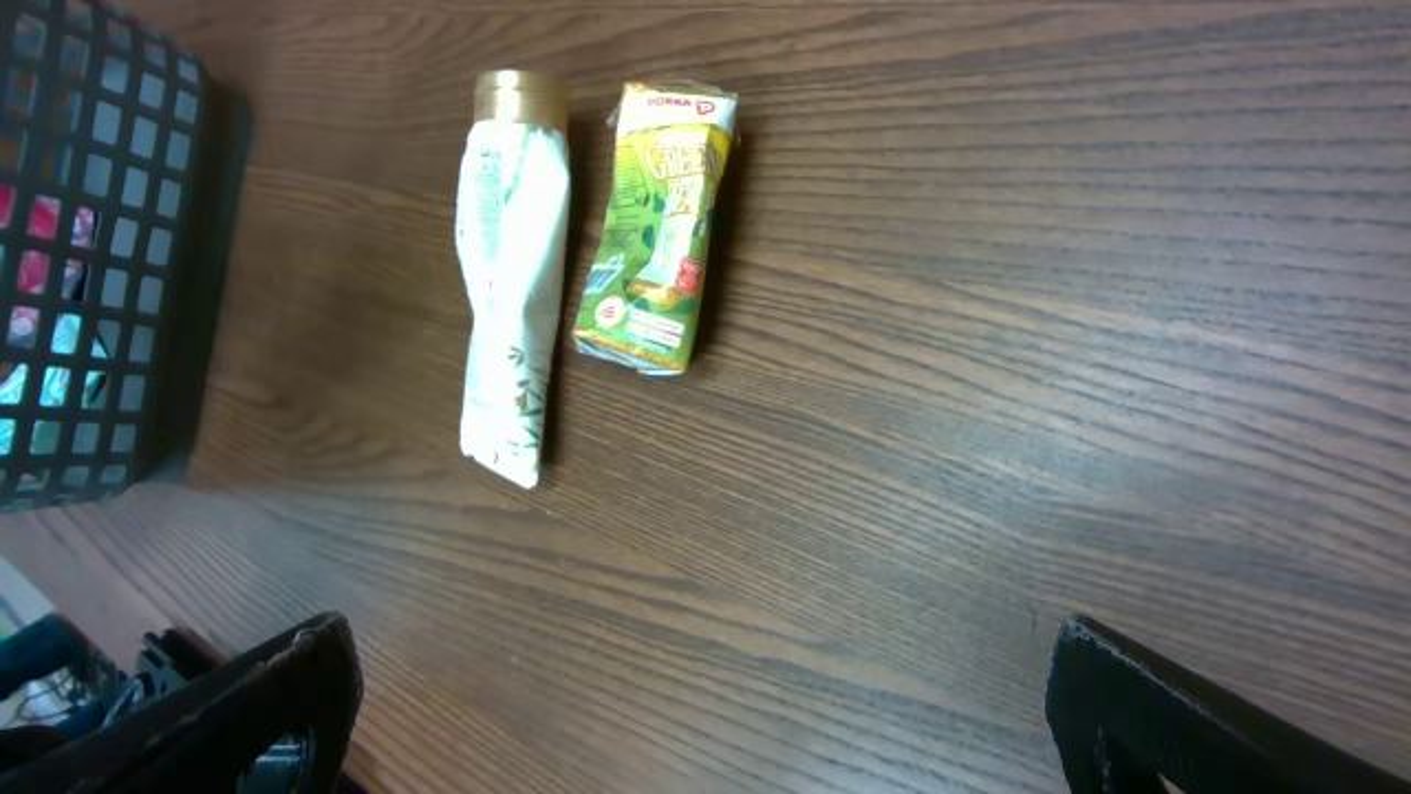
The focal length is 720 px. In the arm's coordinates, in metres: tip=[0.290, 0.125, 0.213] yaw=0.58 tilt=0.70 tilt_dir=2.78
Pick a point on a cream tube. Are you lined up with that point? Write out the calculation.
Cream tube: pixel (512, 197)
Spot straight below the gripper: (945, 537)
Error right in the image ≈ -0.195 m
Error up in the image ≈ 0.164 m
Image right, in the arm's axes = (cos(yaw), sin(yaw)) = (cos(0.58), sin(0.58)) = (0.836, 0.548)
Image up, in the arm's axes = (-sin(yaw), cos(yaw)) = (-0.548, 0.836)
Move = error right × image right + error up × image up = -0.195 × (0.836, 0.548) + 0.164 × (-0.548, 0.836) = (-0.253, 0.030) m
New position = tip + move = (0.290, 0.125) + (-0.253, 0.030) = (0.037, 0.155) m
Length of the move = √((-0.253)² + 0.030²) = 0.255 m
Lined up (within 0.02 m)? 0.255 ≥ 0.02, so no
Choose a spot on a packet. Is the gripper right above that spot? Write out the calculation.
Packet: pixel (640, 309)
Spot straight below the gripper: (945, 537)
Error right in the image ≈ -0.124 m
Error up in the image ≈ 0.101 m
Image right, in the arm's axes = (cos(yaw), sin(yaw)) = (cos(0.58), sin(0.58)) = (0.836, 0.548)
Image up, in the arm's axes = (-sin(yaw), cos(yaw)) = (-0.548, 0.836)
Move = error right × image right + error up × image up = -0.124 × (0.836, 0.548) + 0.101 × (-0.548, 0.836) = (-0.159, 0.016) m
New position = tip + move = (0.290, 0.125) + (-0.159, 0.016) = (0.131, 0.141) m
Length of the move = √((-0.159)² + 0.016²) = 0.160 m
Lined up (within 0.02 m)? 0.160 ≥ 0.02, so no
